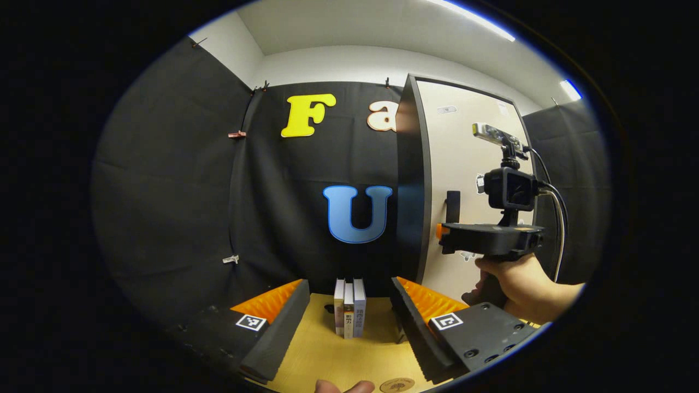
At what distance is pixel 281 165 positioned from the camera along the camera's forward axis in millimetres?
789

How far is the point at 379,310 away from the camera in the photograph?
660 mm

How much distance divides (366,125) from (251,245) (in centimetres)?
91.2

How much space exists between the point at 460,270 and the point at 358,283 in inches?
13.87

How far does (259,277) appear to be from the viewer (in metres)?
0.794

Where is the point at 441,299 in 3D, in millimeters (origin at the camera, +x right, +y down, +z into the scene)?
(65, 81, 91)

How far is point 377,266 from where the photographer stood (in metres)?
0.790

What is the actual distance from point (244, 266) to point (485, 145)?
1.139 metres

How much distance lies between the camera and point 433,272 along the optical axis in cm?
32.9

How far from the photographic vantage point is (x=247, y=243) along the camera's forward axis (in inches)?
30.29

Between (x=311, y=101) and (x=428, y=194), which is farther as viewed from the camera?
(x=311, y=101)

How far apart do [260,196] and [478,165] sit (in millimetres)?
860

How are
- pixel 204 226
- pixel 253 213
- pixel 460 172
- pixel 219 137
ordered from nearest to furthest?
pixel 460 172 → pixel 204 226 → pixel 219 137 → pixel 253 213

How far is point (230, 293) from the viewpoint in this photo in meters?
0.604

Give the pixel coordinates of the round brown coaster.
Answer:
(397, 385)

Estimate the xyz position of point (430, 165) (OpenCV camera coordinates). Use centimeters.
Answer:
(17.0, -7.9, 32.8)

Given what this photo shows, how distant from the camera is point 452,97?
1.029 ft

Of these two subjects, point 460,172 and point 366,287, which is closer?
point 460,172
